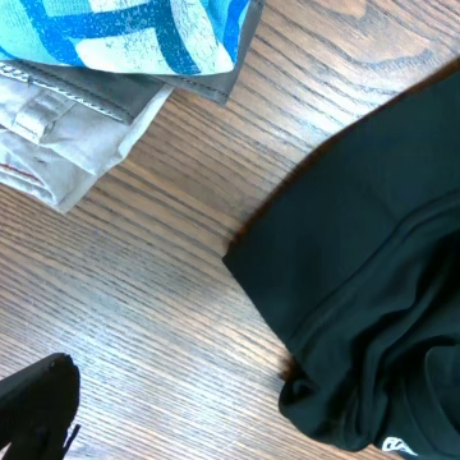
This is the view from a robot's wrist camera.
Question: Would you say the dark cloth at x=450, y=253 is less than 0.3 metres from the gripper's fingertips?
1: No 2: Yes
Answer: 2

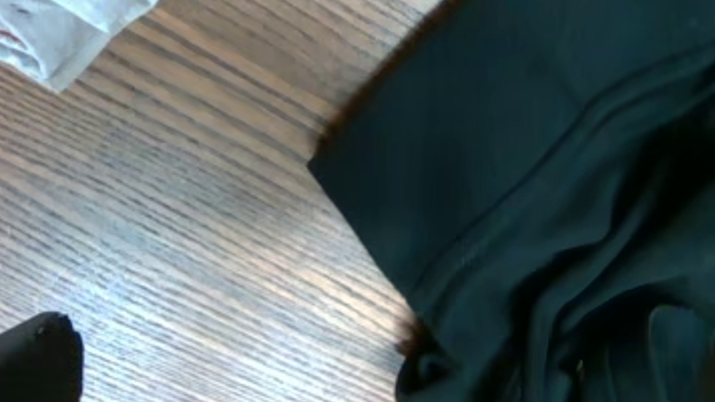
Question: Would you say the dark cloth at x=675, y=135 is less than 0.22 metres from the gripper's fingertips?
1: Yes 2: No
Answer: 1

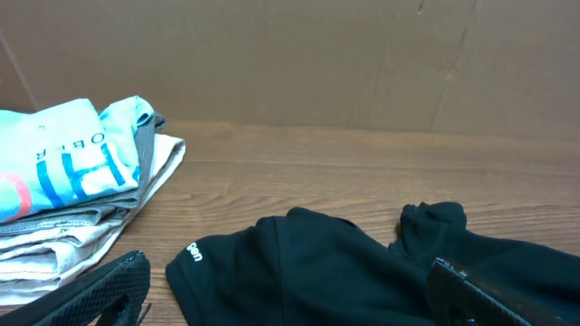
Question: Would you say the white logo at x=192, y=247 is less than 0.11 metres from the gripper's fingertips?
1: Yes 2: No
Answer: 2

